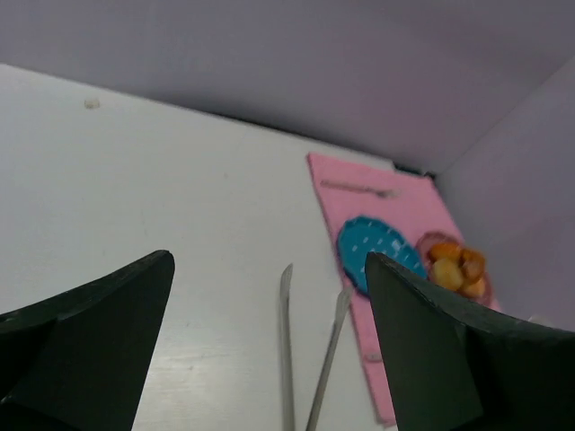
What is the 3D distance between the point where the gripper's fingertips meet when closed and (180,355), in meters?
0.347

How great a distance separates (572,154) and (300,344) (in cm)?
69.1

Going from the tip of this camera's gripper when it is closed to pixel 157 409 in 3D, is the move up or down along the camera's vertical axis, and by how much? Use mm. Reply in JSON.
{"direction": "down", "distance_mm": 198}

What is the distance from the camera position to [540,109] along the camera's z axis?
789mm

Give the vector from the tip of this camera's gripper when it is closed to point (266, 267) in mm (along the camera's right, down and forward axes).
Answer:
(-18, 61, 422)

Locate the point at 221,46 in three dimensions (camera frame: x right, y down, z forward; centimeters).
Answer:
(-11.0, -32.1, 65.2)

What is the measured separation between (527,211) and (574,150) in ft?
0.493

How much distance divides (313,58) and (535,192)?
1.883ft

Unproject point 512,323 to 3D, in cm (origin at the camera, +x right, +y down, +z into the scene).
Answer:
(4.9, 2.2, 7.4)

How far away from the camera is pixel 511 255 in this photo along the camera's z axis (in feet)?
2.665

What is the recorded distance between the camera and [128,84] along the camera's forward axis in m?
0.680

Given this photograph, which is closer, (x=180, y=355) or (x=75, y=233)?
(x=180, y=355)

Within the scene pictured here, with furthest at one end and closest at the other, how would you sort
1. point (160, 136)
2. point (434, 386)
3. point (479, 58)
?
1. point (479, 58)
2. point (160, 136)
3. point (434, 386)

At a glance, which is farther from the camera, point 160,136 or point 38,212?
point 160,136

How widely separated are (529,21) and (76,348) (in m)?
0.906

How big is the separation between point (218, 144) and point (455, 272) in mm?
533

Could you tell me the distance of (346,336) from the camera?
556 mm

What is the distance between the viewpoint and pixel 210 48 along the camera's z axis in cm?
65.1

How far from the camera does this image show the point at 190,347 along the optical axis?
0.447m

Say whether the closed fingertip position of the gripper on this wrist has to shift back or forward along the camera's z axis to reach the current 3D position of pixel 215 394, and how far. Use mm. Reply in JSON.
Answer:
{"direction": "forward", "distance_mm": 277}

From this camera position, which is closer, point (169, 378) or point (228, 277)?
point (169, 378)

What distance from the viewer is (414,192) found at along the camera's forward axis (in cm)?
89.7

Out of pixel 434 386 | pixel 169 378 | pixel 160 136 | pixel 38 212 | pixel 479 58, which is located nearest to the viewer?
pixel 434 386

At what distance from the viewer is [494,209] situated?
2.818ft

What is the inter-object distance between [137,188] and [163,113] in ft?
0.662

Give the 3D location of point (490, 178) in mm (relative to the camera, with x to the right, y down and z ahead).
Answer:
(526, -102, 879)

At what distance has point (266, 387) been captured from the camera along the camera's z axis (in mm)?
458
